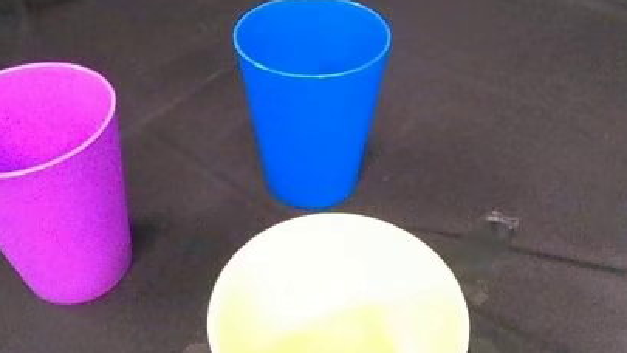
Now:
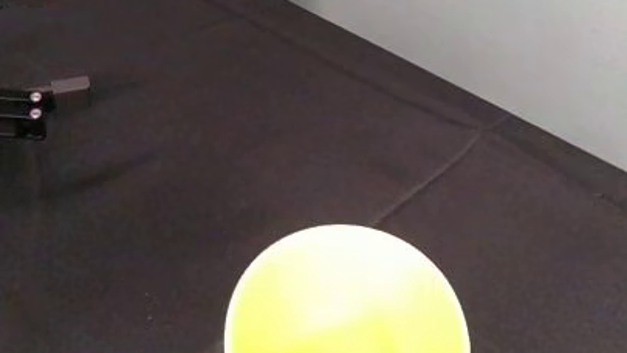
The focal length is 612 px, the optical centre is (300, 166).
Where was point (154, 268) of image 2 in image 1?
[136, 44]
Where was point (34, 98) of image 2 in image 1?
out of view
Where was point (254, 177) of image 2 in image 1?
out of view
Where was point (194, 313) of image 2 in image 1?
[175, 67]
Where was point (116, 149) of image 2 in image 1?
out of view
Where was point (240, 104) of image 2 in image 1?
out of view
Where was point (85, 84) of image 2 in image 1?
out of view
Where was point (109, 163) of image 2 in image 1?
out of view
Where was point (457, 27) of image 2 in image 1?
out of view
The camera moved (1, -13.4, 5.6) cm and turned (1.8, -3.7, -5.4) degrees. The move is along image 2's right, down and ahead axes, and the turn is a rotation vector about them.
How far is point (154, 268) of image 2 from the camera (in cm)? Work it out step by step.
In image 1: (136, 44)
Lens distortion: small
With the camera's turn undone = (136, 44) rotated by (-1.8, 3.7, 5.4) degrees = (189, 53)
Shift in y = 53 − 268 = -215 px
Pixels from centre = 53 − 166 = -113 px
Depth = (focal length × move down − pixels from centre × move ahead) / shift = (612 × (-13.4) − (-113) × 5.6) / (-215) = (-8200.8 − (-632.8)) / (-215) = -7568 / (-215) = 35.2 cm
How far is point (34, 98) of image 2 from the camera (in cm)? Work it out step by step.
In image 1: out of view, so can't triangulate
Depth ≈ 29.4 cm
